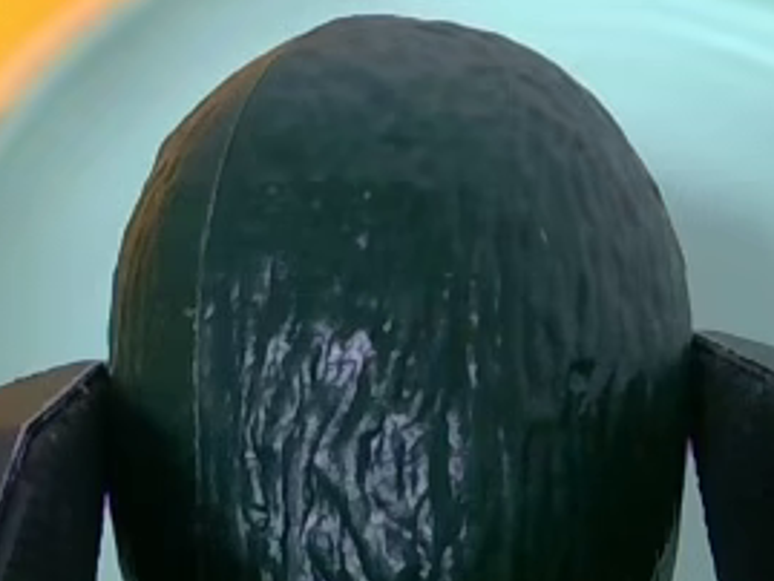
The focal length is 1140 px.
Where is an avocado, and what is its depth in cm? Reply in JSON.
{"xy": [401, 317], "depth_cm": 8.2}
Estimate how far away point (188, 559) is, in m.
0.083
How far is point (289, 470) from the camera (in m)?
0.080
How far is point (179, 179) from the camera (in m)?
0.098
